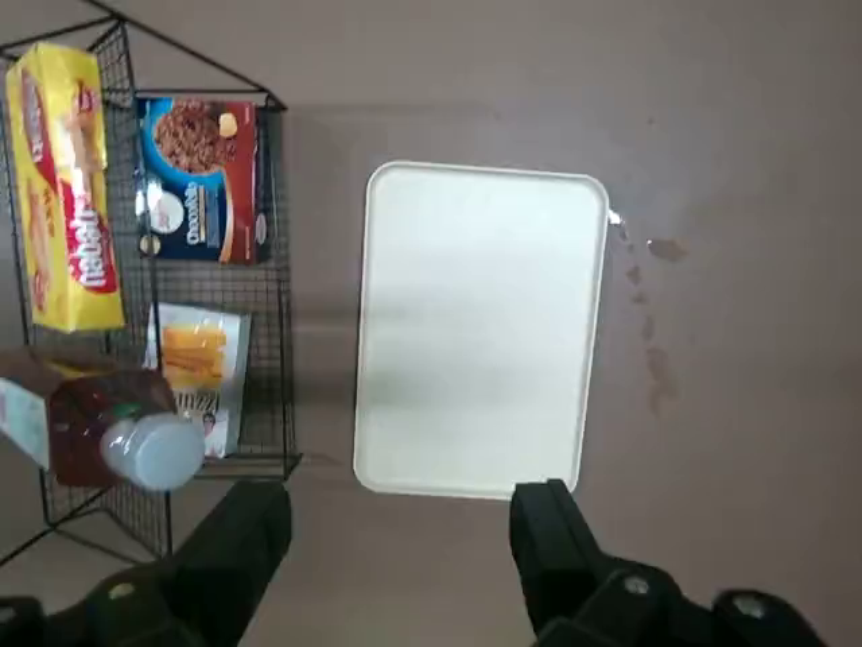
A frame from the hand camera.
Please check if the white tray at <470, 330>'s width goes beyond 50 cm. Reply YES or NO.

NO.

Pick the nearer of the white tray at <470, 330> and the Oriental Leaf beverage at <100, 433>. Reply in plain English.

That's the Oriental Leaf beverage.

How far back from the lens is the yellow packet at <62, 189>? No need to be exact. Reply in plain English.

I'd estimate 36 cm.

How long would the white tray at <470, 330> be if I held it up to a ruler? No need to be exact. Reply in plain English.

Around 39 cm long.

Judging from the image, how far is the yellow packet at <62, 189> from the Oriental Leaf beverage at <100, 433>? No need to be exact. Reply in plain English.

roughly 18 cm

